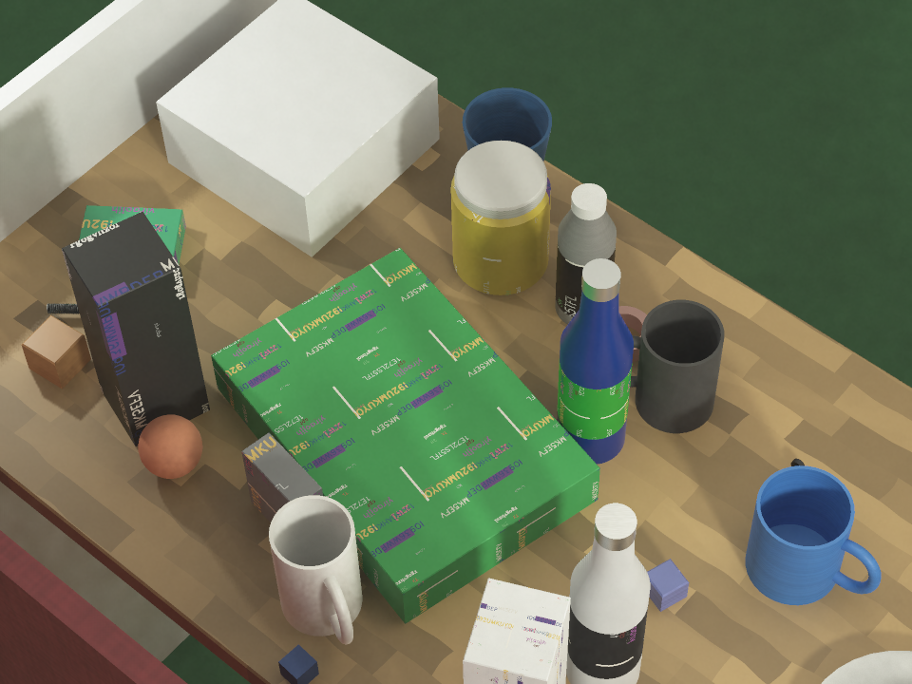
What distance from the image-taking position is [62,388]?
1.814m

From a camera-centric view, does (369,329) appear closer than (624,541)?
No

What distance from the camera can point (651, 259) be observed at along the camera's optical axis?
1.890 meters

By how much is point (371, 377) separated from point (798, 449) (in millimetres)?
374

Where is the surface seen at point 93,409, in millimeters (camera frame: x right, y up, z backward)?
(-320, -60, -1803)

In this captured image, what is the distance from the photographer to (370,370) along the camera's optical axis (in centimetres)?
175.9

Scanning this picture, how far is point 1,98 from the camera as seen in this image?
1.821m

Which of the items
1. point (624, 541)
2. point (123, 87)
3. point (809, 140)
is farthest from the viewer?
point (809, 140)

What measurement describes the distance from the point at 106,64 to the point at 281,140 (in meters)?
0.184

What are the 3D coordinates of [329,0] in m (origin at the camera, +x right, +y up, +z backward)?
(-0.210, 0.567, -3.388)

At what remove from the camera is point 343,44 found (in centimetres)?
193.6

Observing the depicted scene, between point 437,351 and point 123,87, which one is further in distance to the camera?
point 123,87

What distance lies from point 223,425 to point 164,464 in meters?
0.086

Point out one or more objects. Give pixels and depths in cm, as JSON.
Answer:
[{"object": "ball", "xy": [170, 446], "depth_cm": 172.0}, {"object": "bottle", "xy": [581, 245], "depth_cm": 175.4}]

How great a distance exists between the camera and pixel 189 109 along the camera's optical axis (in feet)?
6.203

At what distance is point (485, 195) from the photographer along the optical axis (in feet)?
5.832

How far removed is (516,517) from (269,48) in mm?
545

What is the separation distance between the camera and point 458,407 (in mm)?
1735
